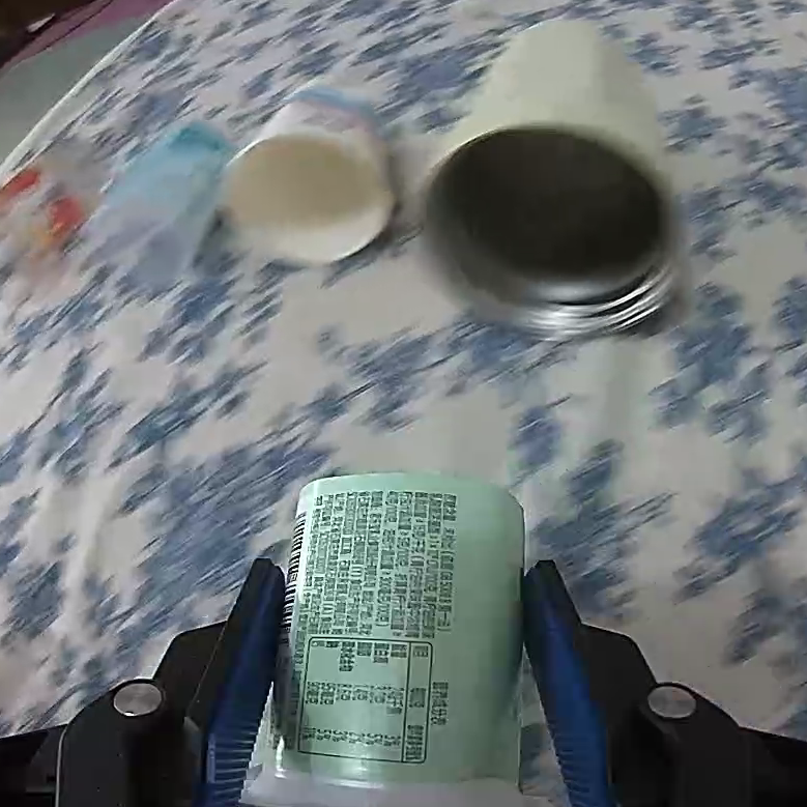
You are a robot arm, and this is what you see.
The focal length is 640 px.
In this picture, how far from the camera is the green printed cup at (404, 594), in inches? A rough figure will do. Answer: Roughly 4 inches from the viewpoint.
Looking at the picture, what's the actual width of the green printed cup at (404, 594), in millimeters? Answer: Looks like 42 millimeters.
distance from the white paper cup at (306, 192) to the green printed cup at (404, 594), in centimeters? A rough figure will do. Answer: I get 21 centimeters.
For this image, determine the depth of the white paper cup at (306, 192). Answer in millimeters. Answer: Roughly 265 millimeters from the viewpoint.
